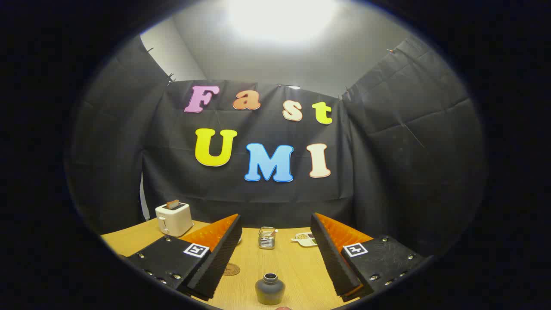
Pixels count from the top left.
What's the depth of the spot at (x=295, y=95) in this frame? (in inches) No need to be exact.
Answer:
Maybe 46 in.
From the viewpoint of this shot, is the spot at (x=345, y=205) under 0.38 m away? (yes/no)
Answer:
No
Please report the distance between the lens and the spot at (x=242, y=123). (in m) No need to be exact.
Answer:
Depth: 1.03 m.
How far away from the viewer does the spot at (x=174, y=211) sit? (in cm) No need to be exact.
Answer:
It's 50 cm away.
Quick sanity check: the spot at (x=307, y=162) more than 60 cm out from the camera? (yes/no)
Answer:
Yes
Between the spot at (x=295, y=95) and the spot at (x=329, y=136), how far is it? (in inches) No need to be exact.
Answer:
Just about 21 in.
